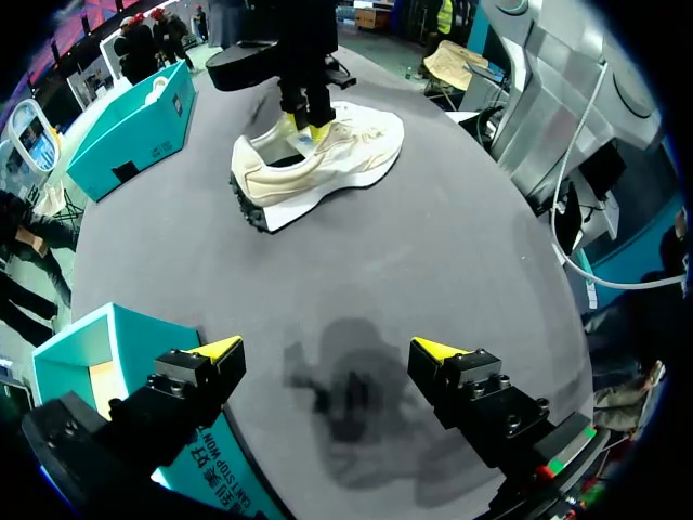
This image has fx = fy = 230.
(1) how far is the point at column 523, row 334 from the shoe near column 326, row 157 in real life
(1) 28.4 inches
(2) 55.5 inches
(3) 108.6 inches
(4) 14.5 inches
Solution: 4
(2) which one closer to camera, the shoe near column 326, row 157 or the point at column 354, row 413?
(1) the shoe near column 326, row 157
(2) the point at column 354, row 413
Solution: 2
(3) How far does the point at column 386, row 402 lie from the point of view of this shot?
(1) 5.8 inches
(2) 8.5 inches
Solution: 2
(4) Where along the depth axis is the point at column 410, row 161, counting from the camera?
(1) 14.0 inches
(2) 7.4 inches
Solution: 1
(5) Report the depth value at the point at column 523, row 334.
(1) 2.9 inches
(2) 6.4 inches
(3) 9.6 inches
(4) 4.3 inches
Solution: 3
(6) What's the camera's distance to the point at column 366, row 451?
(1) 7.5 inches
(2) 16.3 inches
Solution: 1
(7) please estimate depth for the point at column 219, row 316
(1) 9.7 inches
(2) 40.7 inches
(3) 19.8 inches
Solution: 1
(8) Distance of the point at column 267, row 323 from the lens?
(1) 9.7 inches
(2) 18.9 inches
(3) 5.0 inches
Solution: 1
